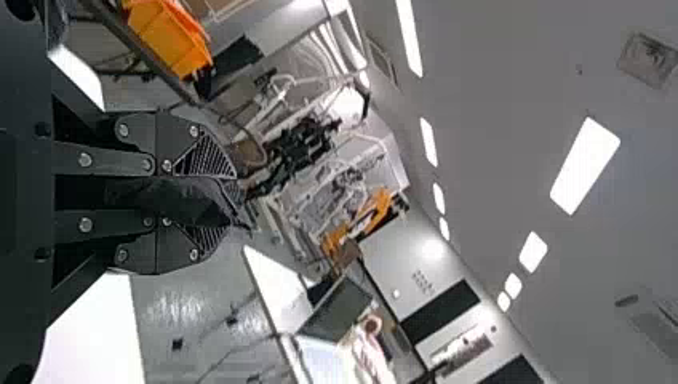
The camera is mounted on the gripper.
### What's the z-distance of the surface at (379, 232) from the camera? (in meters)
8.529m from the camera.

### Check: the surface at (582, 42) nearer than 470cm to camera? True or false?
True.

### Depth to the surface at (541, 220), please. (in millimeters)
4005mm or so.

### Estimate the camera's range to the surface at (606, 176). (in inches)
103.5in from the camera.

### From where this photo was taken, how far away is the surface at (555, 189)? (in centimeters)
It's about 320.8cm away.

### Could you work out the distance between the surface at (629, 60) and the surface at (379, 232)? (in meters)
Around 6.898m.

